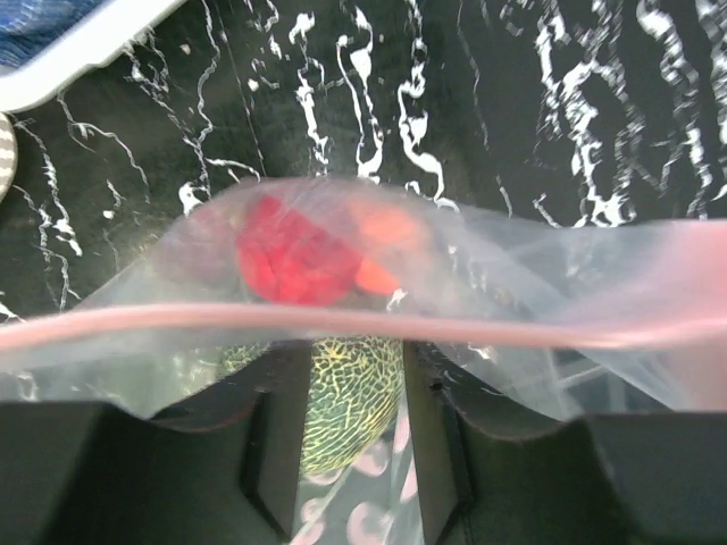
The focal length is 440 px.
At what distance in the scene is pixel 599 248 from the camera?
375mm

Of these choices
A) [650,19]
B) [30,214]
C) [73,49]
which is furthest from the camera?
[650,19]

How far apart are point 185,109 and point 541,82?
0.270 metres

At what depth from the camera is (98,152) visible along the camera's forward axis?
302 millimetres

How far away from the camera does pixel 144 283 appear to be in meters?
0.319

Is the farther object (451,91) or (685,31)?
(685,31)

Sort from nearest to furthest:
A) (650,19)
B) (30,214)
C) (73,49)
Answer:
(73,49)
(30,214)
(650,19)

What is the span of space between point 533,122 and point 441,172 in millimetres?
86

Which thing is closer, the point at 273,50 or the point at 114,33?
the point at 114,33

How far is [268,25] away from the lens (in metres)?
0.306

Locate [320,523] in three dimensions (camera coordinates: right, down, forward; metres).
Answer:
(-0.038, 0.212, 0.376)

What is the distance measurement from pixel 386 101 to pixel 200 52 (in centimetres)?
13.4

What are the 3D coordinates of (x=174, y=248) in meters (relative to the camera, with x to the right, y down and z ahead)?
(-0.137, -0.021, 0.317)

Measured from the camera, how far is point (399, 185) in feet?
1.124

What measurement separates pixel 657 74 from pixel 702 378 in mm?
268

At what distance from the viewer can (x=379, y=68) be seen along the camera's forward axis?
1.065 feet

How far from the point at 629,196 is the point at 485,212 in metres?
0.134

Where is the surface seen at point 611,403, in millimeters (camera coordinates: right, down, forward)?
(214, 110, 380)

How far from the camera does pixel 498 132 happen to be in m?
0.349

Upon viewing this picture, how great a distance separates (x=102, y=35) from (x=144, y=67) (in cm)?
10.7

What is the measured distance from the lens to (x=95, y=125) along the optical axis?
0.979ft

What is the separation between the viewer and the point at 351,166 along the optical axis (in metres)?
0.334

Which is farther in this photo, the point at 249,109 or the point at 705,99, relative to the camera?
the point at 705,99
